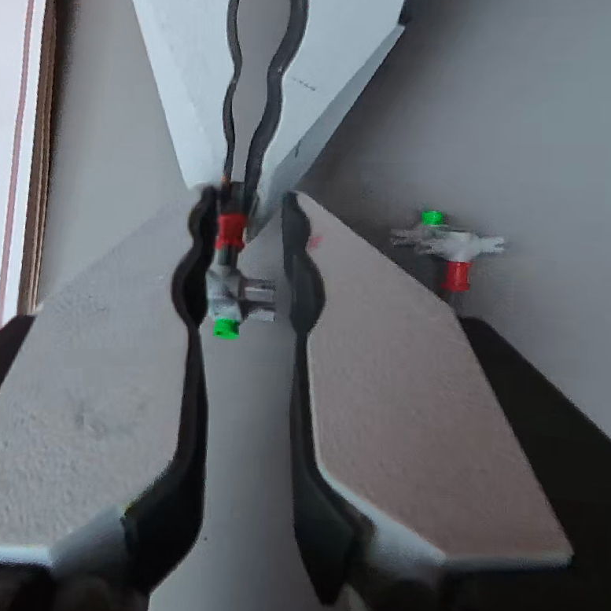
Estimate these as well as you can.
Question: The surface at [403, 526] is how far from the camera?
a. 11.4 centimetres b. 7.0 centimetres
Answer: b.

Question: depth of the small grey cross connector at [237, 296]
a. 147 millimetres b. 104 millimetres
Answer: a.

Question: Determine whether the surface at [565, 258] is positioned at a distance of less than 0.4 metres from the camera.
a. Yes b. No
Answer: a.

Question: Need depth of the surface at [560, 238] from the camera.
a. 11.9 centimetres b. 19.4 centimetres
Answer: b.

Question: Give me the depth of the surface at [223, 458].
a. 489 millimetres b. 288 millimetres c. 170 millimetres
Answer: c.

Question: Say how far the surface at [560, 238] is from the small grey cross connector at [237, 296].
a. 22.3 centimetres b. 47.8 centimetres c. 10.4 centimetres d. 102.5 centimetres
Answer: c.

